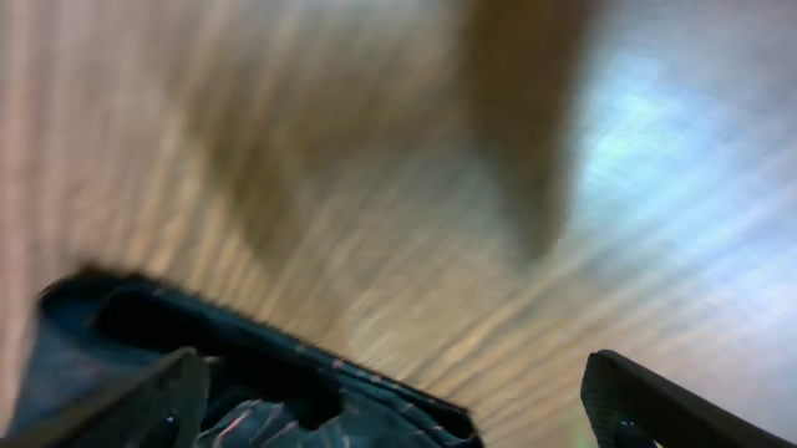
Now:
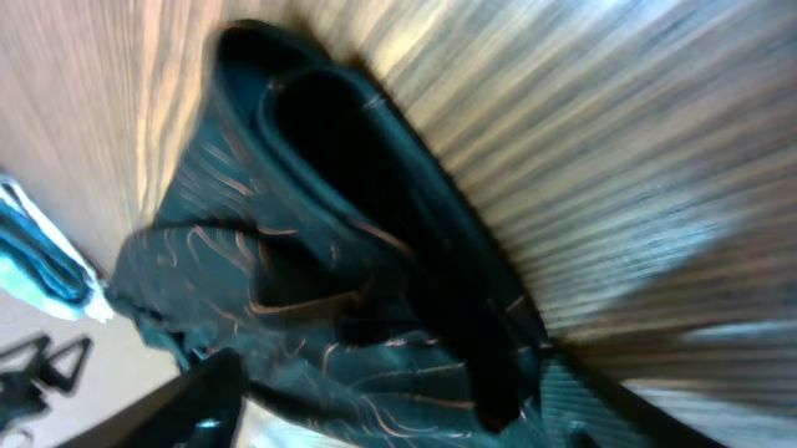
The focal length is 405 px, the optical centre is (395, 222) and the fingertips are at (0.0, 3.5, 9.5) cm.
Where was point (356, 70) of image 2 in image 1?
[137, 280]
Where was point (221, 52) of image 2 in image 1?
[42, 308]
